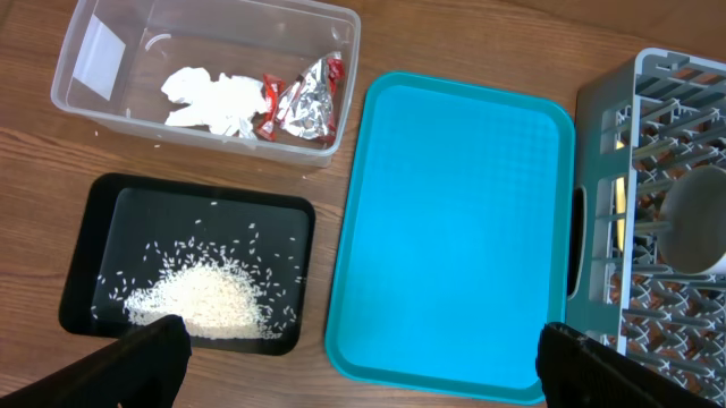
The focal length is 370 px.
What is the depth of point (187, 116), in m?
0.478
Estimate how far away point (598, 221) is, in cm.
46.6
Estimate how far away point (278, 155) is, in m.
0.462
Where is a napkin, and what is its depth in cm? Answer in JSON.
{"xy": [217, 100], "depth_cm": 47.8}
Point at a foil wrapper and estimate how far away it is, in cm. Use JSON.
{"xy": [304, 104], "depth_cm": 48.7}
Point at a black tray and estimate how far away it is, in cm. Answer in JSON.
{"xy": [273, 228], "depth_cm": 48.2}
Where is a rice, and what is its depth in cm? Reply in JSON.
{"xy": [205, 299], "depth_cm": 45.9}
